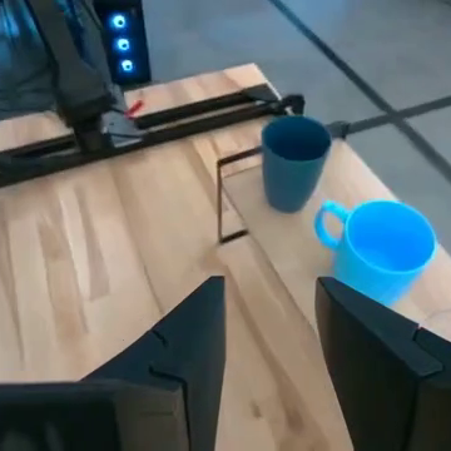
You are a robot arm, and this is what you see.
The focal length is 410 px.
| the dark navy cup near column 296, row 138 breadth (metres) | 0.066 |
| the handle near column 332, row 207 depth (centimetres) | 42.1 |
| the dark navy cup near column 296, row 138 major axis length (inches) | 4.4 |
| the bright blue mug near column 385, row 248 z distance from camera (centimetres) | 43.4 |
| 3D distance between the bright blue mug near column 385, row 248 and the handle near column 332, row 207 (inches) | 2.9 |
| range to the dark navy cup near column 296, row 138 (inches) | 19.4 |
